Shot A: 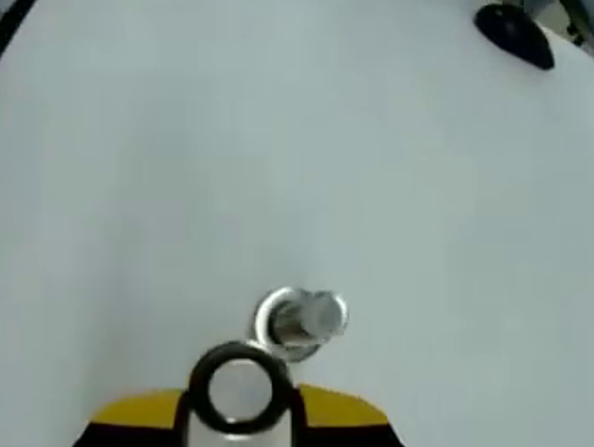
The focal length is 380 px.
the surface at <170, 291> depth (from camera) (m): 0.182
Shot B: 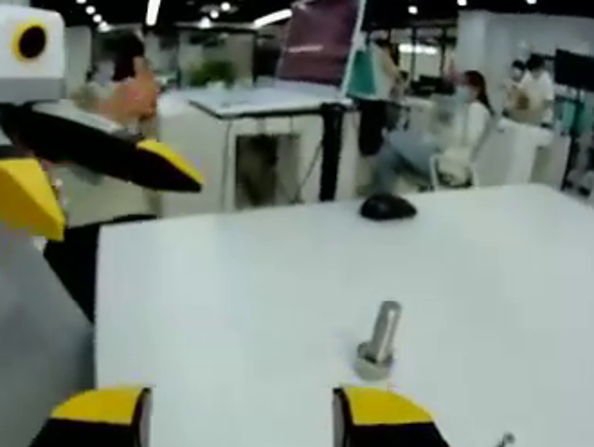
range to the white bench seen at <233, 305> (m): 0.381
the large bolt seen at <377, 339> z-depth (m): 0.296
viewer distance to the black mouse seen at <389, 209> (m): 0.638
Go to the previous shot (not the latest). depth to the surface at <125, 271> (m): 0.179
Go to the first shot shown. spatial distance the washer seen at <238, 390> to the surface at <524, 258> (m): 0.215
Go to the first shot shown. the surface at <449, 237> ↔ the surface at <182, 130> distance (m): 0.177
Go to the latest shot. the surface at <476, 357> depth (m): 0.324
